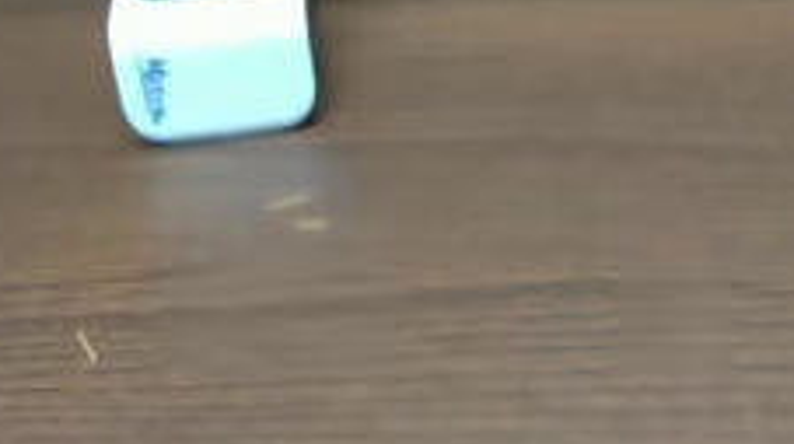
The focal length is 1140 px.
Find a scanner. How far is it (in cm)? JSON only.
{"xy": [218, 8], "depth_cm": 51.3}
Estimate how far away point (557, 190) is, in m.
0.464
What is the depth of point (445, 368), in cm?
37.4
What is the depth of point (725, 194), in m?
0.449
